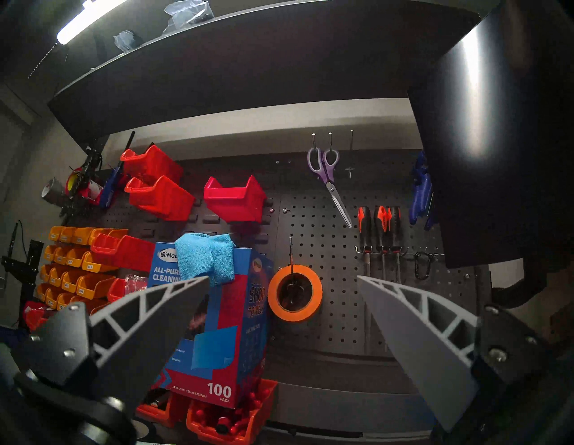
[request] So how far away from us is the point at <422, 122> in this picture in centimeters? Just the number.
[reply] 36.4
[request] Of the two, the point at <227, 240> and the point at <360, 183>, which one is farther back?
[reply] point at <360, 183>
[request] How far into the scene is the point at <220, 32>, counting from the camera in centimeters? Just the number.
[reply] 46.2
